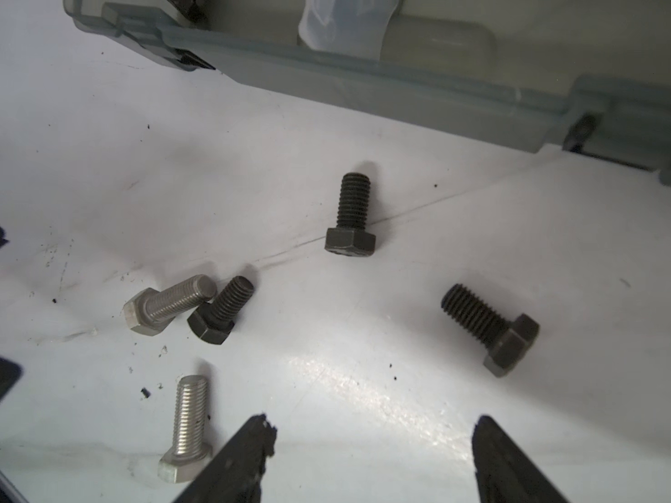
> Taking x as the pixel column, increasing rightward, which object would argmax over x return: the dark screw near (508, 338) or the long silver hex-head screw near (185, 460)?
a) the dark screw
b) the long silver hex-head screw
a) the dark screw
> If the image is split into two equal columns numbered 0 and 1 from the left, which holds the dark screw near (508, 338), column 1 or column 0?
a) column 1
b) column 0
a) column 1
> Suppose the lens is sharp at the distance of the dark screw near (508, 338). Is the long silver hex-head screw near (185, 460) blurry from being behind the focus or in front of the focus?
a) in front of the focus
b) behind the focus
b) behind the focus
